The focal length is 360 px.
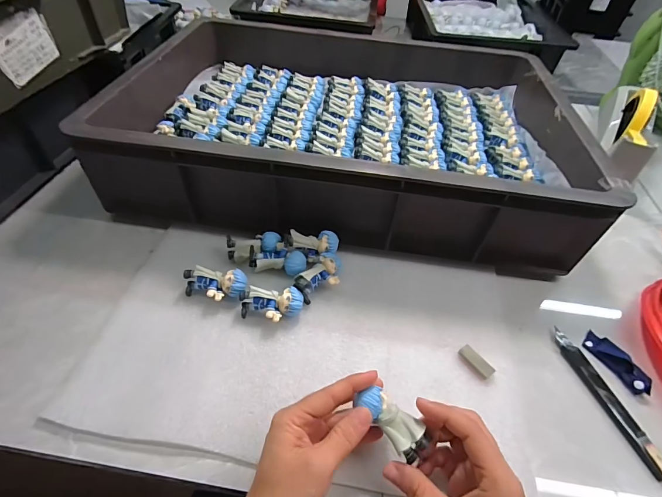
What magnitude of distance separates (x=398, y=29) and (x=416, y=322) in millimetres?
1134

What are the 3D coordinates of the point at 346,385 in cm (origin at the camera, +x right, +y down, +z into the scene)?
(1.2, 10.5, 27.4)

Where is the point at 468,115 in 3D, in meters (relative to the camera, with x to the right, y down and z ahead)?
(0.226, -0.219, 0.588)

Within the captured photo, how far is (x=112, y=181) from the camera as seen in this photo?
42.1 cm

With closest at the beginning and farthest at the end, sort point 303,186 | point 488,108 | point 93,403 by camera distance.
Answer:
point 93,403 < point 303,186 < point 488,108

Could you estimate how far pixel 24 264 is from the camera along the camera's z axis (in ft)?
1.32

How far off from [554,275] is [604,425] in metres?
0.17

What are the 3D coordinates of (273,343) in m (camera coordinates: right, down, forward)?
(-0.057, 0.095, 0.357)

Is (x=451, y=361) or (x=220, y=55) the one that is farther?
(x=220, y=55)

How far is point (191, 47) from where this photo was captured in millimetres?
580

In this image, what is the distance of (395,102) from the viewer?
0.61 m

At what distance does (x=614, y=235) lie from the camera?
0.50m

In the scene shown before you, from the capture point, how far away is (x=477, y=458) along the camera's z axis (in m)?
0.24

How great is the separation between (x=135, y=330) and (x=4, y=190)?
269 mm

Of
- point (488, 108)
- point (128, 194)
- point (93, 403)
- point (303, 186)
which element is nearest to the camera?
point (93, 403)

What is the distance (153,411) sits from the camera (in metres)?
0.30

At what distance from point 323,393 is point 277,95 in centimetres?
48.3

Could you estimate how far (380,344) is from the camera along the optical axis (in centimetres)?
36.4

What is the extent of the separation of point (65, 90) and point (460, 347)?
59.7 cm

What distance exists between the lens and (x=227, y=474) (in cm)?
28.6

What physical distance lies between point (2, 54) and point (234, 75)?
32.5cm

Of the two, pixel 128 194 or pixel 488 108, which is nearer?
pixel 128 194
